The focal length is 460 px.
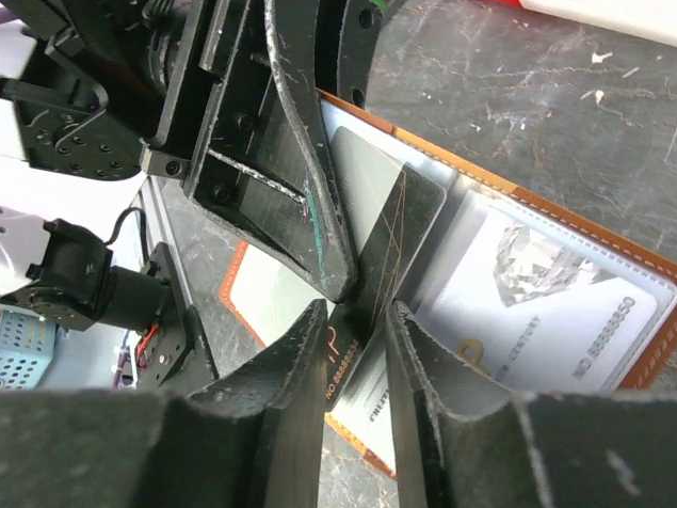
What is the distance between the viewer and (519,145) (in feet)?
0.861

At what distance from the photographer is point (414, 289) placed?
138 mm

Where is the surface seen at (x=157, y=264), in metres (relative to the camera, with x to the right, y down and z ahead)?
(-0.220, 0.012, 0.573)

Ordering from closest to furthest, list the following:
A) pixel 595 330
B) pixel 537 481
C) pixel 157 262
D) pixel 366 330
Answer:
pixel 537 481, pixel 595 330, pixel 366 330, pixel 157 262

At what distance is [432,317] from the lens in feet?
0.439

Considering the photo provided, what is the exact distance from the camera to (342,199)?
0.514ft

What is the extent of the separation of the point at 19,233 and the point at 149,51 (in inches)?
10.62

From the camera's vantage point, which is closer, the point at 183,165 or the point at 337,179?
the point at 337,179

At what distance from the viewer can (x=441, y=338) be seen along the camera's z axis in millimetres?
131

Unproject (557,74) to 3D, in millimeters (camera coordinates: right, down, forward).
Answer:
(127, -104, 260)

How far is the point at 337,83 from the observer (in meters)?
0.176

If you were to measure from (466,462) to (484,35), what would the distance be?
0.332m

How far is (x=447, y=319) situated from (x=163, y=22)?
0.193 metres

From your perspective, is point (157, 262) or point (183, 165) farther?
point (157, 262)

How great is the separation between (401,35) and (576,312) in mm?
341

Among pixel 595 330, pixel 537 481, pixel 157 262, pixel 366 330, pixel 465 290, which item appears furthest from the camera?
pixel 157 262

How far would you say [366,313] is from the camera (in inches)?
5.84

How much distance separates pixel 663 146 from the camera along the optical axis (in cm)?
20.5

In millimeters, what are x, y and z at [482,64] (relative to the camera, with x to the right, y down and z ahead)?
(98, -128, 306)

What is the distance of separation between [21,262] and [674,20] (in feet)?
1.575

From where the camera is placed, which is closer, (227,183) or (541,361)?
(541,361)

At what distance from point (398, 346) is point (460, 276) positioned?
3.6 cm

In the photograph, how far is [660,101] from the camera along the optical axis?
0.212m
